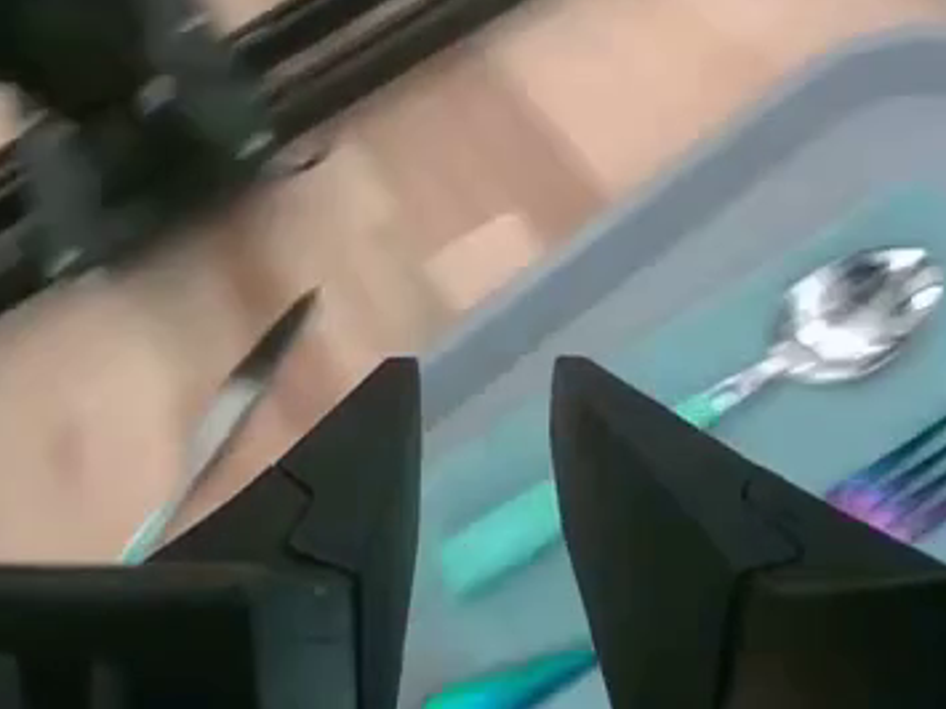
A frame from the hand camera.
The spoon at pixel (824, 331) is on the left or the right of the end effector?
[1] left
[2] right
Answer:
[2] right
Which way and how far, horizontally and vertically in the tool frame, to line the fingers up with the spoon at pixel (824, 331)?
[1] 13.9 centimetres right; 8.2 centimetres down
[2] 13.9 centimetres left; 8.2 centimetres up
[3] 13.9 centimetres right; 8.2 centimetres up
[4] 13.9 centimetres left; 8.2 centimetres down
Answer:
[1] 13.9 centimetres right; 8.2 centimetres down
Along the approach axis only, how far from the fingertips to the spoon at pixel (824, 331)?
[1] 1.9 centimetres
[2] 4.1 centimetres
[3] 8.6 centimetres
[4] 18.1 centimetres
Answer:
[4] 18.1 centimetres
